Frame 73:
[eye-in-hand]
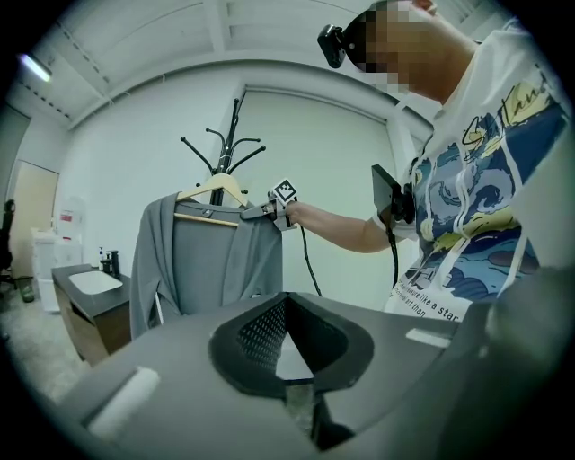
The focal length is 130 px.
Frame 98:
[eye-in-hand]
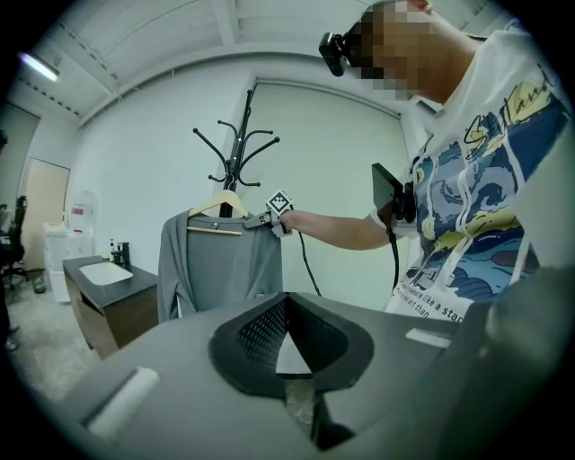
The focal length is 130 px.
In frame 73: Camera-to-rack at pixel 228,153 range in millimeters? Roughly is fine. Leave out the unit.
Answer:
521
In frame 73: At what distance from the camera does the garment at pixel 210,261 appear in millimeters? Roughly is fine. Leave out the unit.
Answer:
429
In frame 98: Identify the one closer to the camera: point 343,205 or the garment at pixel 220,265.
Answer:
garment at pixel 220,265
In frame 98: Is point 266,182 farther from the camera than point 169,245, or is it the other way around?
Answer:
point 266,182
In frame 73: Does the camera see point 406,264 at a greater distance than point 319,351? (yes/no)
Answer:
yes
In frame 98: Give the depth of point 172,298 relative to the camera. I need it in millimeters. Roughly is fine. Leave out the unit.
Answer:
378
